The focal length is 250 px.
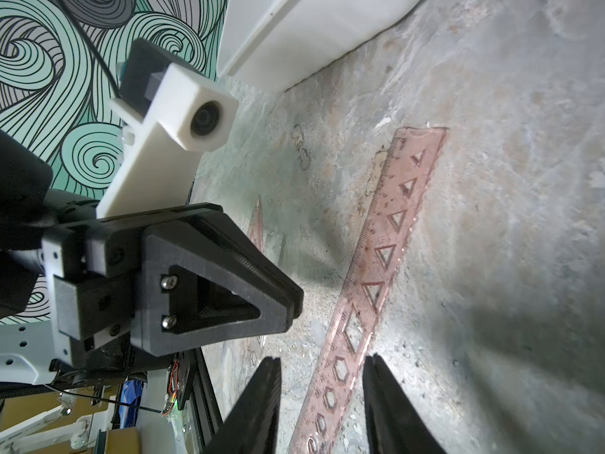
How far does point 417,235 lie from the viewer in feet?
0.37

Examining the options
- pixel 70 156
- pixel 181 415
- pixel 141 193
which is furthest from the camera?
pixel 70 156

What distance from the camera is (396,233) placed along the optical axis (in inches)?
4.78

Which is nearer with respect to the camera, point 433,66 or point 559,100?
point 559,100

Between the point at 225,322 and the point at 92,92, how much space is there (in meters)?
0.66

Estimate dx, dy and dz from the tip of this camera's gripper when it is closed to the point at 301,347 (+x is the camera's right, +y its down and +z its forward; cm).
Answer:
(-0.6, 2.6, 7.6)

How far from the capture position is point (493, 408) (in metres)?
0.08

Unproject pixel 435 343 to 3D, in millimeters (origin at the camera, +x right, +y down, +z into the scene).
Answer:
(54, 44, 101)

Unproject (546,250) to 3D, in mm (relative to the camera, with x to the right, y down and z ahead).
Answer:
(78, 7, 76)

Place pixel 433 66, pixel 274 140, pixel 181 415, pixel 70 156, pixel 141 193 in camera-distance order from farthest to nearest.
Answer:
1. pixel 70 156
2. pixel 181 415
3. pixel 274 140
4. pixel 141 193
5. pixel 433 66

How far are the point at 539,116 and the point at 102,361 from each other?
0.51 m

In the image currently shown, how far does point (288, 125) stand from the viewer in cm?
22.7

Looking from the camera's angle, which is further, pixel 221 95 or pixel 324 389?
pixel 324 389

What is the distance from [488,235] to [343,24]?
14.9 centimetres

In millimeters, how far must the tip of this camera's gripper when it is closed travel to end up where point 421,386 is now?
45

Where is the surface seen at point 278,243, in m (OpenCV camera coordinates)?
(-0.019, 0.012, 0.212)

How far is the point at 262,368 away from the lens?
0.287 feet

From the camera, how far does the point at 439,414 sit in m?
0.10

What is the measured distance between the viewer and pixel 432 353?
0.10 metres

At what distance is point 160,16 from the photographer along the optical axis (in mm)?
583

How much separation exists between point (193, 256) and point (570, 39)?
16.5cm

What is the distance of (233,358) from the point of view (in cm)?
26.0

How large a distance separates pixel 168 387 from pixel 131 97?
1.344 feet

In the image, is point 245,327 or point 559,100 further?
point 245,327

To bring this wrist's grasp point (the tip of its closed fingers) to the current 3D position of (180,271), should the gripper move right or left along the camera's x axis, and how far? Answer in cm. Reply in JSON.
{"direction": "left", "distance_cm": 7.0}

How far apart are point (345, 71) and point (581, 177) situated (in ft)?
0.46

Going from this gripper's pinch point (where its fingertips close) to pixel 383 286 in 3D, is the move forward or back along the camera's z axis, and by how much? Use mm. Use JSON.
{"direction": "forward", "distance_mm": 29}
